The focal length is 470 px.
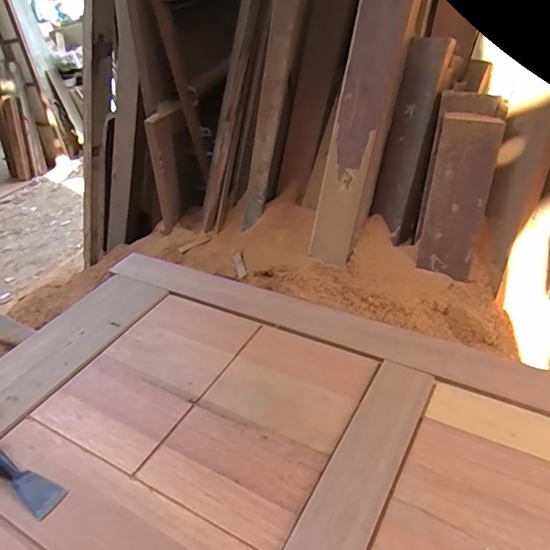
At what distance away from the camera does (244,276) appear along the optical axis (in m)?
1.394

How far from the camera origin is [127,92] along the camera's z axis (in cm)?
167.7

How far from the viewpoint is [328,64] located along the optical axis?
126.8 cm

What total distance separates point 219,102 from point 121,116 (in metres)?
0.462

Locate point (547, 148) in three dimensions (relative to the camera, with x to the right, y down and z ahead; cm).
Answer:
(56.1, -26.0, 96.1)

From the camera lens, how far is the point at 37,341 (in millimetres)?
1113

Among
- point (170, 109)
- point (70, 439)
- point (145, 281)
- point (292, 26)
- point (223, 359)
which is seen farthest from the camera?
point (170, 109)

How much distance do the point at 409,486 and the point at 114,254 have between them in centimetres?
142.8

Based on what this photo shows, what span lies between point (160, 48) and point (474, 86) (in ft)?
3.037

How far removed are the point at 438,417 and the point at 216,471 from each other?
1.339 ft

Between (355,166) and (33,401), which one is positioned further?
(355,166)

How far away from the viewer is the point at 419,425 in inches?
32.85

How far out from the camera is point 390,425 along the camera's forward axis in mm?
835

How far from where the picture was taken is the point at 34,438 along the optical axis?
0.894 m

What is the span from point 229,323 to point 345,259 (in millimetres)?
354

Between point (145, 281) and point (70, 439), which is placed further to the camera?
point (145, 281)

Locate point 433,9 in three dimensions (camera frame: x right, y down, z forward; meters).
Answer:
(0.365, -0.613, 1.078)

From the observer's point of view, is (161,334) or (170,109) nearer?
(161,334)

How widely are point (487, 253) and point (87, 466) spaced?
958 millimetres

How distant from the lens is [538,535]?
0.674 m

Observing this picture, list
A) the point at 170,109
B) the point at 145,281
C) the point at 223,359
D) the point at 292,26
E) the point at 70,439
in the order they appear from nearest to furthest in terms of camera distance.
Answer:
the point at 70,439 < the point at 223,359 < the point at 292,26 < the point at 145,281 < the point at 170,109

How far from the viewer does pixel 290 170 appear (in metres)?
1.443

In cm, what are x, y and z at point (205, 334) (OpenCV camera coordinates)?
(-16.1, 13.9, 108.9)
